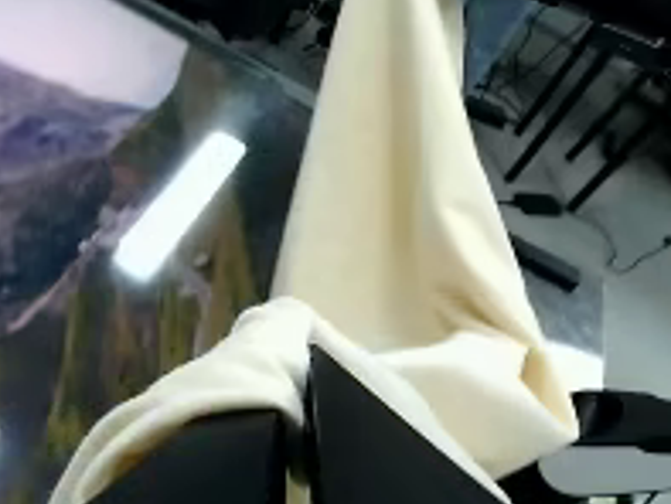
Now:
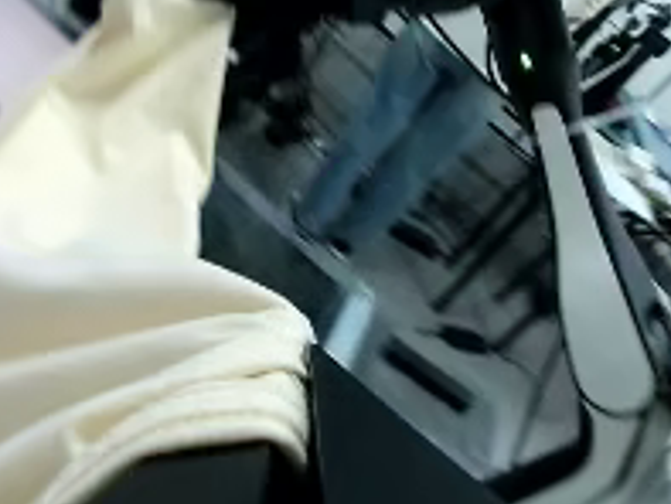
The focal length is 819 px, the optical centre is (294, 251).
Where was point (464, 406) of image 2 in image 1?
[574, 286]
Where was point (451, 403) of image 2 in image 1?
[561, 284]
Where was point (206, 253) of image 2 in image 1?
hidden
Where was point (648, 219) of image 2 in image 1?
out of view
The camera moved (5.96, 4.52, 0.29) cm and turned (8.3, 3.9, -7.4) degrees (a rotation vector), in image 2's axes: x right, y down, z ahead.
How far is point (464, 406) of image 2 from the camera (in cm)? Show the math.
In image 1: (574, 286)
Lens distortion: small
Without the rotation = (574, 286) rotated by (-8.3, -3.9, 7.4) degrees = (504, 437)
Shift in x = 504 - 464 = 40 px
Pixels from centre = 504 - 294 = 210 px
Depth = (focal length × move right - pixels from centre × move ahead) / shift = (819 × 5.96 - 210 × 0.29) / 40 = (4881.24 - 60.9) / 40 = 4820.34 / 40 = 120.5 cm
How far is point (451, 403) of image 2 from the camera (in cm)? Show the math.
In image 1: (561, 284)
Lens distortion: small
Without the rotation = (561, 284) rotated by (-8.3, -3.9, 7.4) degrees = (491, 433)
Shift in x = 491 - 451 = 40 px
Pixels from centre = 491 - 294 = 197 px
Depth = (focal length × move right - pixels from centre × move ahead) / shift = (819 × 5.96 - 197 × 0.29) / 40 = (4881.24 - 57.13) / 40 = 4824.11 / 40 = 120.6 cm
